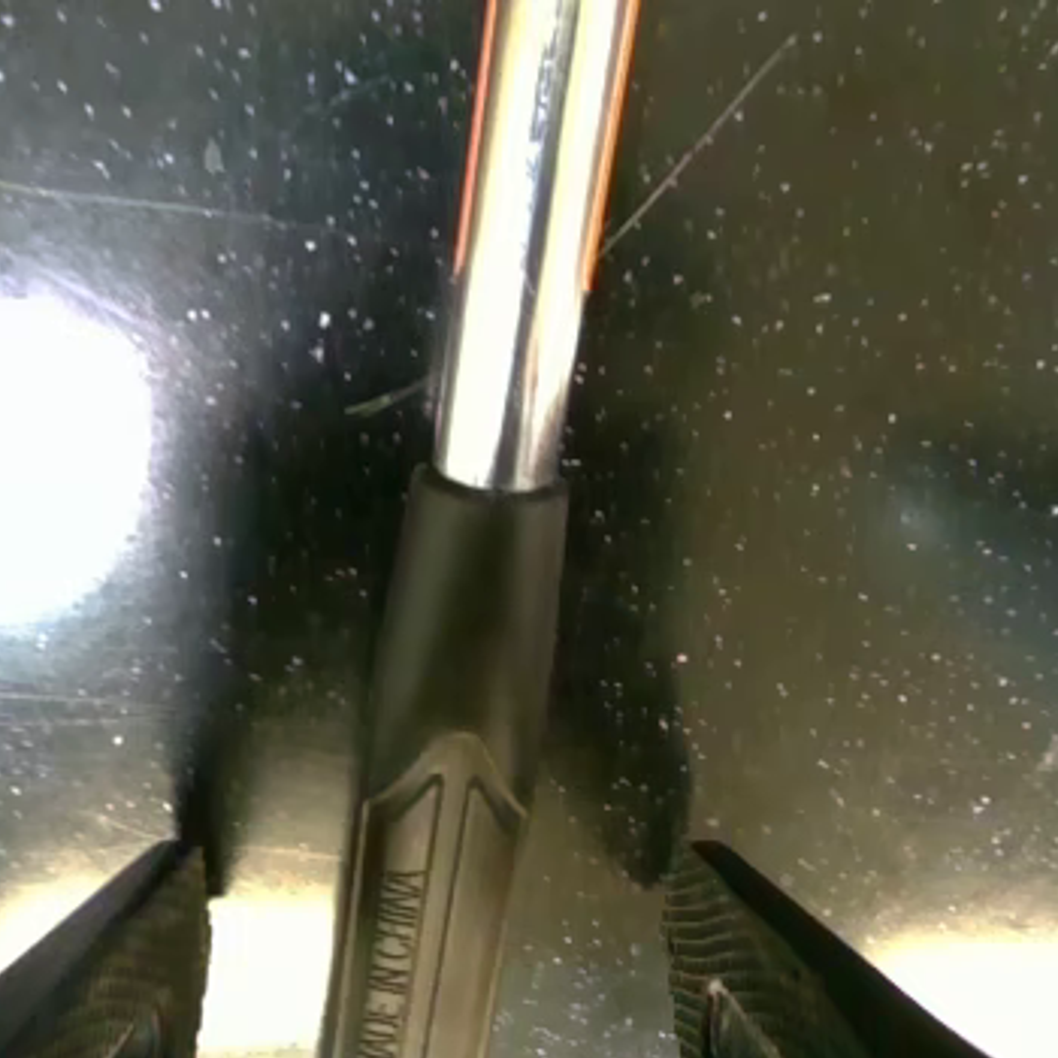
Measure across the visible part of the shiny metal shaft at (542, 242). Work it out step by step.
Physical size ≈ 1.0 cm
Opposite edges: (462, 229), (596, 251)
Size in pixels = √((596 − 462)² + (251 − 229)²) = 136 px
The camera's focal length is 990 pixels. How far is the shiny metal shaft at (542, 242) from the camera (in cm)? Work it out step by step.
Depth = focal length × physical size ÷ size in pixels = 990 × 1.0 ÷ 136 = 7.3 cm
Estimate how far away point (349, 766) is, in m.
0.094
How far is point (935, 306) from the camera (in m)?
0.082
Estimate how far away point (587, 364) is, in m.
0.082
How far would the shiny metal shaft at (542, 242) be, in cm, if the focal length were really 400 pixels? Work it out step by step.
Depth = focal length × physical size ÷ size in pixels = 400 × 1.0 ÷ 136 = 2.9 cm
